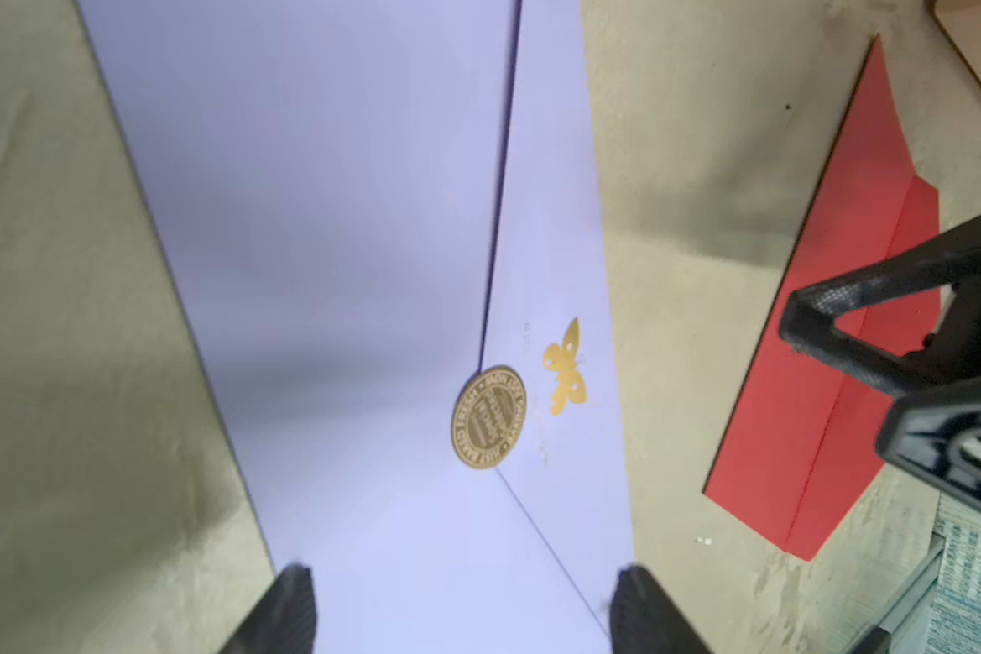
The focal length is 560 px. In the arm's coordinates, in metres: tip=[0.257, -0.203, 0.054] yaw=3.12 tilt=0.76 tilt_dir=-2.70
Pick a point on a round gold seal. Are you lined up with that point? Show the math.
Round gold seal: at (488, 413)
Spot straight below the gripper: (358, 497)
Offset right in the image ≈ 0.037 m
Offset up in the image ≈ 0.009 m
Image right, in the arm's axes = (cos(yaw), sin(yaw)) = (cos(3.12), sin(3.12)) = (-1.000, 0.022)
Image up, in the arm's axes = (-sin(yaw), cos(yaw)) = (-0.022, -1.000)
Move = offset right × image right + offset up × image up = 0.037 × (-1.000, 0.022) + 0.009 × (-0.022, -1.000) = (-0.037, -0.008) m
New position = tip + move = (0.257, -0.203) + (-0.037, -0.008) = (0.220, -0.211) m
Length of the move = √((-0.037)² + (-0.008)²) = 0.038 m
Lined up (within 0.02 m)? 0.038 ≥ 0.02, so no
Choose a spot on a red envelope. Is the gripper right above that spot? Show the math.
Red envelope: at (795, 463)
Spot straight below the gripper: (358, 497)
Offset right in the image ≈ 0.244 m
Offset up in the image ≈ -0.071 m, ignoring height (the point only appears above the landing spot because of the viewpoint)
Image right, in the arm's axes = (cos(yaw), sin(yaw)) = (cos(3.12), sin(3.12)) = (-1.000, 0.022)
Image up, in the arm's axes = (-sin(yaw), cos(yaw)) = (-0.022, -1.000)
Move = offset right × image right + offset up × image up = 0.244 × (-1.000, 0.022) + (-0.071) × (-0.022, -1.000) = (-0.242, 0.076) m
New position = tip + move = (0.257, -0.203) + (-0.242, 0.076) = (0.015, -0.127) m
Length of the move = √((-0.242)² + 0.076²) = 0.254 m
Lined up (within 0.02 m)? 0.254 ≥ 0.02, so no
